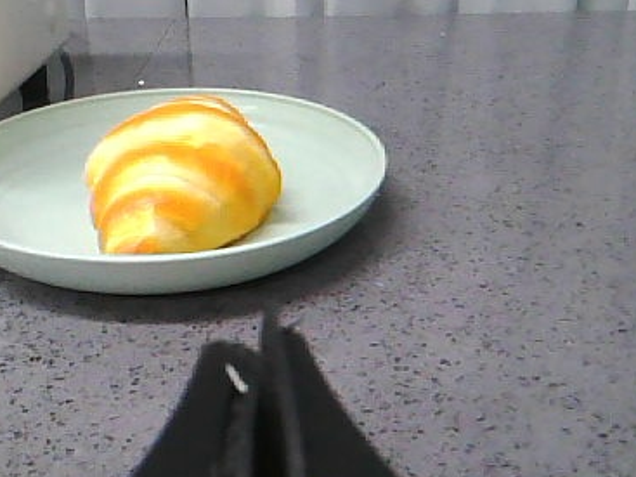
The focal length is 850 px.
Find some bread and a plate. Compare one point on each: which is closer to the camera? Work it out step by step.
Bread: at (184, 177), depth ≈ 32.9 cm
Plate: at (7, 189), depth ≈ 39.7 cm
Compare the depths: 32.9 < 39.7
Closer to the camera: bread
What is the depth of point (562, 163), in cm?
43.0
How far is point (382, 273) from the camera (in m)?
0.33
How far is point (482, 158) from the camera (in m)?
0.44
